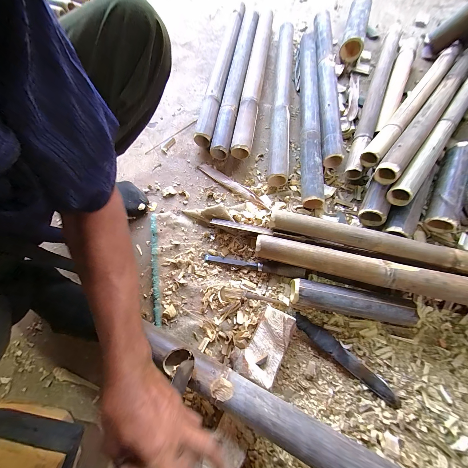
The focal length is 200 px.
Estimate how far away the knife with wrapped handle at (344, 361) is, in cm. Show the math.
Endpoints: (294, 317), (400, 402)
Real size ≈ 29.0 cm
Apparent size = √((400 - 294)² + (402 - 317)²) = 136 px
Distance = focal length · real size / apparent size = 200 · 29.0 / 136 = 42.6 cm
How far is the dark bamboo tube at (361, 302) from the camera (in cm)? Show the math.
Endpoints: (290, 290), (417, 314)
Real size ≈ 28.3 cm
Apparent size = √((417 - 290)² + (314 - 290)²) = 129 px
Distance = focal length · real size / apparent size = 200 · 28.3 / 129 = 43.9 cm
